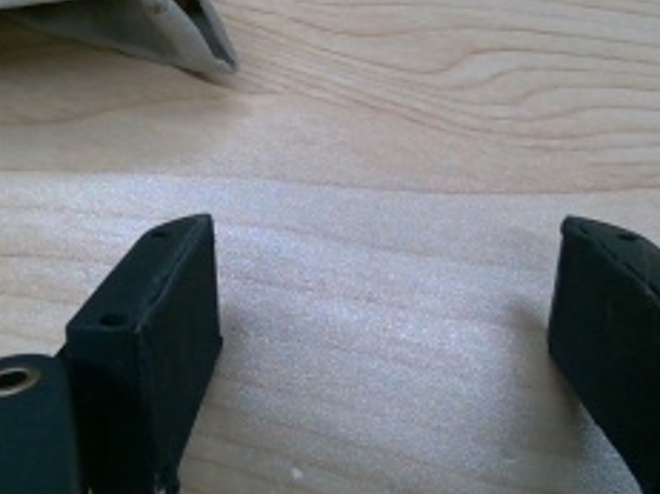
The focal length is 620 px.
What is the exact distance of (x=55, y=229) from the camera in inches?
4.64

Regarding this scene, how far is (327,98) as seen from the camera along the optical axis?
13.3 cm

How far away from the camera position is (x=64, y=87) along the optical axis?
0.443 feet

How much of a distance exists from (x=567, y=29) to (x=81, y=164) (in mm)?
113

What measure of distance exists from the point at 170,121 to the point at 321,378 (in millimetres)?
64

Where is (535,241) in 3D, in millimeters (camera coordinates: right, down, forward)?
(39, -1, 117)

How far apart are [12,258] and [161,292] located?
2.32 inches

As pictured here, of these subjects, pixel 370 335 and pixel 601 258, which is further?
pixel 370 335

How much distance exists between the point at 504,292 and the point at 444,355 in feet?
0.06

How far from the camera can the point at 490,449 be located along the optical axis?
0.325 feet

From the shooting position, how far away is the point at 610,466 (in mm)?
98

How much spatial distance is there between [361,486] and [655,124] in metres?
0.10

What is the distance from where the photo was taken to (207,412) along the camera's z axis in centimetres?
10.2

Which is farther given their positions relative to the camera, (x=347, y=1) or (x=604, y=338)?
(x=347, y=1)

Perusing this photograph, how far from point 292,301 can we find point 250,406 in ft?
0.07

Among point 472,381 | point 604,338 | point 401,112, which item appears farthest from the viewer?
point 401,112

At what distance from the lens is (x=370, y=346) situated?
10.7 cm

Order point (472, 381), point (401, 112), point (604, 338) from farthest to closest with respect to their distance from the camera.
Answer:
point (401, 112) → point (472, 381) → point (604, 338)

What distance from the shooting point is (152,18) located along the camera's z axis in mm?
127

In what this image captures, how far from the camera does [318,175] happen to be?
12.4 centimetres

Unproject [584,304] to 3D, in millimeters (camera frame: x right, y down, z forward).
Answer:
(34, 8, 83)

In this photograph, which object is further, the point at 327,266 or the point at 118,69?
the point at 118,69

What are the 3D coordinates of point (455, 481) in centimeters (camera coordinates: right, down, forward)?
(2.0, 3.7, 9.7)
